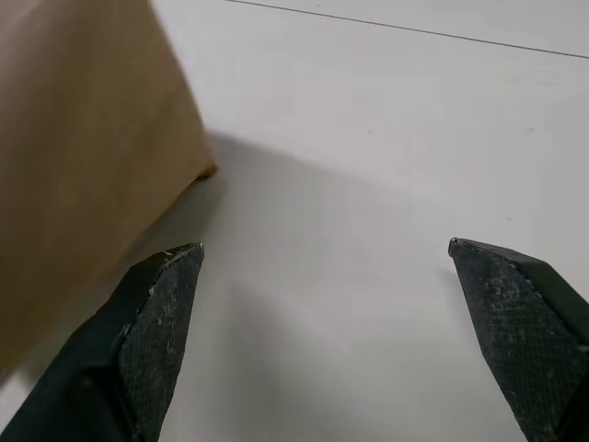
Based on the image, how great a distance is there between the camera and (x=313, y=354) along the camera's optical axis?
0.362ft

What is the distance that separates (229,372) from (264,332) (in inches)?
0.63

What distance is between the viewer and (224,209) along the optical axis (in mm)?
147

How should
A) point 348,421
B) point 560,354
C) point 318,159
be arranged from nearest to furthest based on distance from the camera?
point 560,354
point 348,421
point 318,159

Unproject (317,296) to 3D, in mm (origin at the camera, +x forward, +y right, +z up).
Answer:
(122, 9, -26)

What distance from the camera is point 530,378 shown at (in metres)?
0.07

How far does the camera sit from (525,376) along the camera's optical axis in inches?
2.72

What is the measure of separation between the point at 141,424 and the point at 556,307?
76 mm

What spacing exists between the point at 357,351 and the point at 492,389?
0.04 metres

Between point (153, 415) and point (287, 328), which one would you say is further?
point (287, 328)

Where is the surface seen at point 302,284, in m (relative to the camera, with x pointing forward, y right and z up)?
(0.125, 0.005, -0.022)

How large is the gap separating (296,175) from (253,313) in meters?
0.06

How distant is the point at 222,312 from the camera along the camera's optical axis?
0.396ft

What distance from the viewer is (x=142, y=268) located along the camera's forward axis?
77mm

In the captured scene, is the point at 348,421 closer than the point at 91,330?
No

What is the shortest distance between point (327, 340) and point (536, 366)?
0.06 m

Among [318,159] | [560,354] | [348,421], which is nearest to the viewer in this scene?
[560,354]

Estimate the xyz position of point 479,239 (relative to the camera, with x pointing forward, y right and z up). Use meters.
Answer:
(0.119, 0.063, -0.007)

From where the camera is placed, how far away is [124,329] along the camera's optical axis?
0.06 m

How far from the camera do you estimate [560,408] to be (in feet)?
0.20

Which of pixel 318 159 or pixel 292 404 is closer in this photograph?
pixel 292 404

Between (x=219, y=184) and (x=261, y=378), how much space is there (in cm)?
8.3

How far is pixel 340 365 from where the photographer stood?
106mm
